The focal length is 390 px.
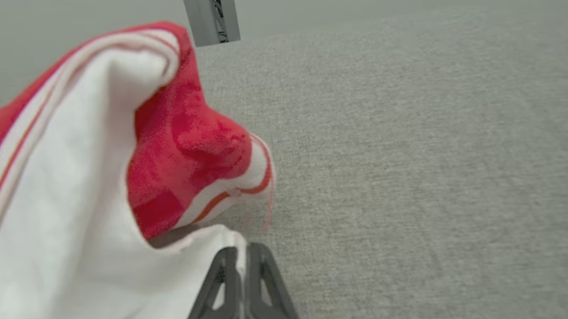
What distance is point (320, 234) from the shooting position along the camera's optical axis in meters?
0.131

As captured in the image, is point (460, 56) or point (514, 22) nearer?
point (460, 56)

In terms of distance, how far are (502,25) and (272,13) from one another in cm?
36.7

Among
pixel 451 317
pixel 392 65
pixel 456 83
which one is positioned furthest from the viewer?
pixel 392 65

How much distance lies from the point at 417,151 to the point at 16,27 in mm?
574

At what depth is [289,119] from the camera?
0.616 feet

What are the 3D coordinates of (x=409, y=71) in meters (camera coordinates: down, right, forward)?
(-0.044, 0.062, 0.217)

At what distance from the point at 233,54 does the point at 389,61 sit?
0.307 ft

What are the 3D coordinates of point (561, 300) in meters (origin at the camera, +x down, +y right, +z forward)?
(0.038, 0.075, 0.109)

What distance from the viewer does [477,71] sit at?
21.0cm

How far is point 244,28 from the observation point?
0.578 meters

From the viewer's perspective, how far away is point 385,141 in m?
0.168

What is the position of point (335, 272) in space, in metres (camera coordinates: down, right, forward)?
(0.034, 0.016, 0.119)

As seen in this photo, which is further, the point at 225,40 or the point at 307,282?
the point at 225,40

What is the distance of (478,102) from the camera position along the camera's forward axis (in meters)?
0.187

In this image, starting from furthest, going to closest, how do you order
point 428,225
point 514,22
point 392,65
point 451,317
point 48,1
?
1. point 48,1
2. point 514,22
3. point 392,65
4. point 428,225
5. point 451,317

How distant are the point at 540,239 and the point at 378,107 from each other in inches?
3.43

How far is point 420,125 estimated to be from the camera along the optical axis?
176 mm

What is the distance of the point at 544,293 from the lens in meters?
0.111

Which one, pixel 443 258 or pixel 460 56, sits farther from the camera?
pixel 460 56

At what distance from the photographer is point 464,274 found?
117 mm

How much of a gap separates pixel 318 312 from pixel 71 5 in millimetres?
555
